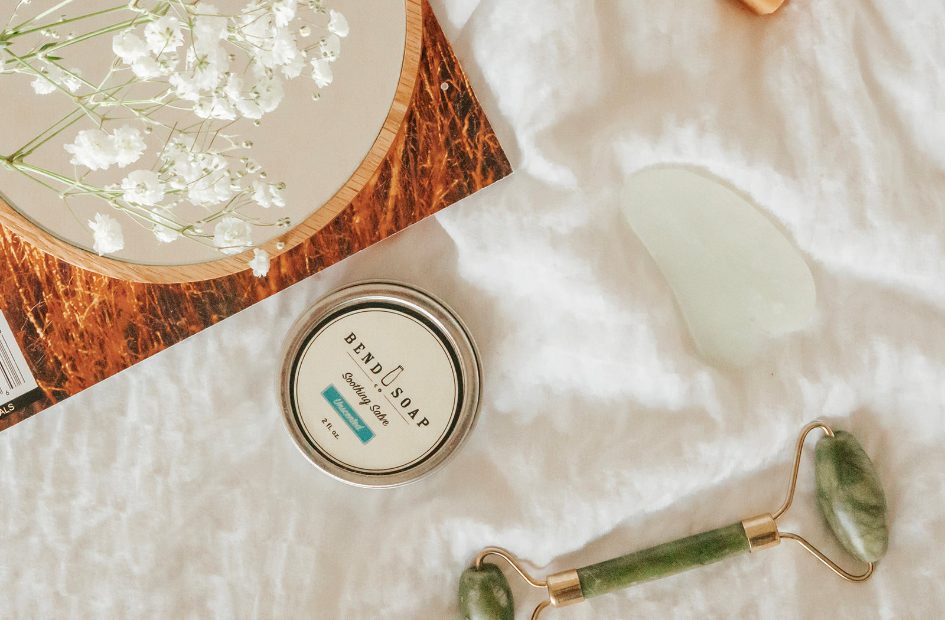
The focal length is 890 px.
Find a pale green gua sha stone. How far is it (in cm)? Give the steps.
Position in the image: (719, 262)
Edge pixels: (644, 171), (779, 333)
Apparent span = √((779 − 644)² + (333 − 171)²) = 211 px
True span ≈ 7.0 cm
Depth = focal length × true span / apparent span = 890 × 7.0 / 211 = 29.5 cm
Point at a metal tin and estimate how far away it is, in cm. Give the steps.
Position in the image: (380, 384)
Edge pixels: (371, 486), (390, 281)
Apparent span = √((390 − 371)² + (486 − 281)²) = 206 px
True span ≈ 6.5 cm
Depth = focal length × true span / apparent span = 890 × 6.5 / 206 = 28.1 cm
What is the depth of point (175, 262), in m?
0.256
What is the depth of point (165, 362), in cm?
29.6
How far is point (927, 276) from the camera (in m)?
0.289
